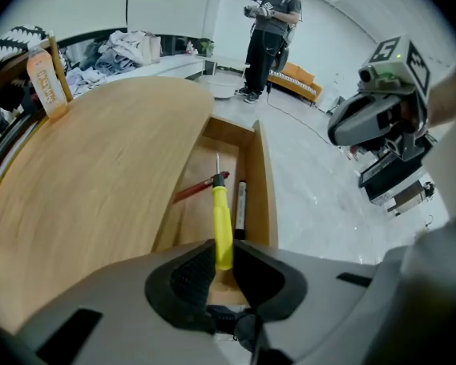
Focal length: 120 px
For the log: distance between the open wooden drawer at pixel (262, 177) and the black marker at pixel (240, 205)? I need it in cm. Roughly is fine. It comes to 7 cm.
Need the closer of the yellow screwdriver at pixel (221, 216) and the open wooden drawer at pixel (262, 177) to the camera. The nearer one is the yellow screwdriver.
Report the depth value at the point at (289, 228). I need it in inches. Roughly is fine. About 25 in from the camera.
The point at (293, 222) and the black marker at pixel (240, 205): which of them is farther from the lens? The point at (293, 222), by depth.
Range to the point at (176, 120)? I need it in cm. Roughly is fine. It's 17 cm away.
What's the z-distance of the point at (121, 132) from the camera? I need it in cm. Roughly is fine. 14 cm.
